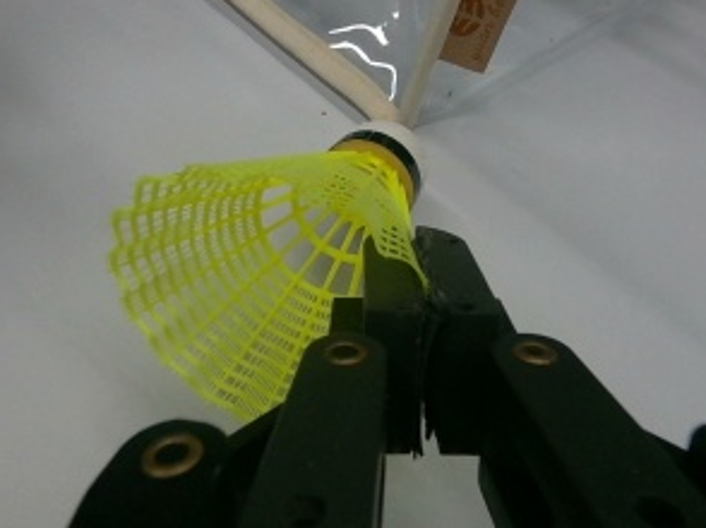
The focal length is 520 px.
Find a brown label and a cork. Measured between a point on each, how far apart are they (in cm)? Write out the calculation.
Brown label: at (483, 1), depth ≈ 16.0 cm
Cork: at (380, 147), depth ≈ 11.2 cm
Gap in the image plane ≈ 6.3 cm
Depth gap = 16.0 - 11.2 = 4.8 cm
Distance = √(gap in the image plane² + depth gap²) = √(6.3² + 4.8²) = 7.9 cm
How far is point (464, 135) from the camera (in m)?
0.186
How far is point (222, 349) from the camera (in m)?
0.097
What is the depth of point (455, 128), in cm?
18.8
